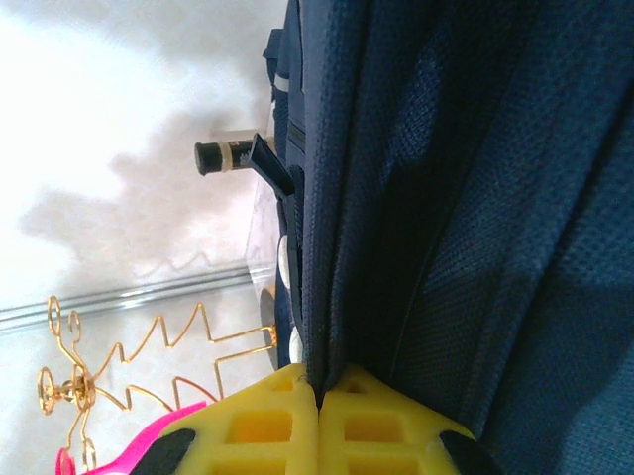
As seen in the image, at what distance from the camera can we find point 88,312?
0.75 meters

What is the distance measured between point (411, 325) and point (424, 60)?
0.160 ft

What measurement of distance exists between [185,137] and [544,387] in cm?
52.1

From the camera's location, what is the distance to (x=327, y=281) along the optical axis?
7.1 cm

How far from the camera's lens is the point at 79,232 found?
1.950 feet

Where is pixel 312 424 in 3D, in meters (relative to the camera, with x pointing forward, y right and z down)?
(0.066, -0.001, 0.031)

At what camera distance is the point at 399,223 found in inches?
2.93

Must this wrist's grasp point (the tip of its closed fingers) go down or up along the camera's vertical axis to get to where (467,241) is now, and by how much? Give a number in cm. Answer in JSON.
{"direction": "up", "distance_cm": 3.6}

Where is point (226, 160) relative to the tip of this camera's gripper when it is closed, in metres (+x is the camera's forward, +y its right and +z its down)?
(0.394, -0.114, -0.136)

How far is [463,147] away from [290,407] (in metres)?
0.06

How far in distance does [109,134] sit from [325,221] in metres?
0.49

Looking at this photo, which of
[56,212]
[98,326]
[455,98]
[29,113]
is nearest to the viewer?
[455,98]

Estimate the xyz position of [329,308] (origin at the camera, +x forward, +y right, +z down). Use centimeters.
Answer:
(7.4, 0.2, 1.3)

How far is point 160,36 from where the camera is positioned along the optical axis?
0.40 metres

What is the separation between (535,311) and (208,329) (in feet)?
2.62

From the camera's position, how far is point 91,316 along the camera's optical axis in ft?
2.50

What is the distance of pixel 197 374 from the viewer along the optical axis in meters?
0.75

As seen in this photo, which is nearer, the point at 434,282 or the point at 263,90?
the point at 434,282

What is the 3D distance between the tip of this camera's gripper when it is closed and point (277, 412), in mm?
24

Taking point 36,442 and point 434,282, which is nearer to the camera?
point 434,282

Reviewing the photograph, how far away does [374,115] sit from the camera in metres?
0.06

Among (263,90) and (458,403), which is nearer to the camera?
(458,403)

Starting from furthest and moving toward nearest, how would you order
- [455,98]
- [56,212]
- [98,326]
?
[98,326], [56,212], [455,98]

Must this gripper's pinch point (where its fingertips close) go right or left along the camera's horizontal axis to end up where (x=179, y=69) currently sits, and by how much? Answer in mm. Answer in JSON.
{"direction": "left", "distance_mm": 154}

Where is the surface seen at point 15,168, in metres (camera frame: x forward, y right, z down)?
(0.461, -0.360, -0.086)

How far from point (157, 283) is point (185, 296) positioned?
65 millimetres

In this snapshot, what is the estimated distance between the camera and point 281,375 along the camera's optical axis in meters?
0.09
